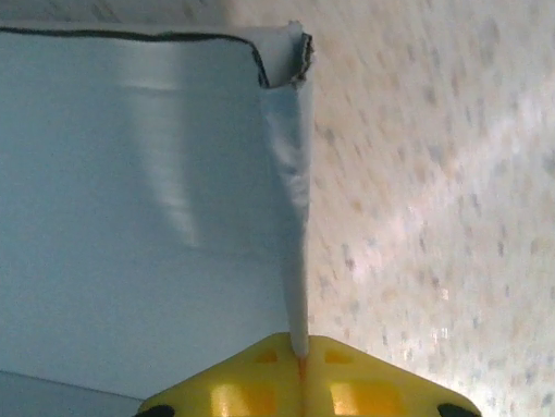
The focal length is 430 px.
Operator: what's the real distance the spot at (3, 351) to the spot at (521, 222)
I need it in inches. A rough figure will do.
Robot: 7 inches
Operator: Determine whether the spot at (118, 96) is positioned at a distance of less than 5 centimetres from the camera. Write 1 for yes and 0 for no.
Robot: 0
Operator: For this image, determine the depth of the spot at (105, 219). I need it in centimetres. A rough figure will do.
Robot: 13 centimetres
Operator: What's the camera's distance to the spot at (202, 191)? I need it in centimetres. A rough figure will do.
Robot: 12 centimetres
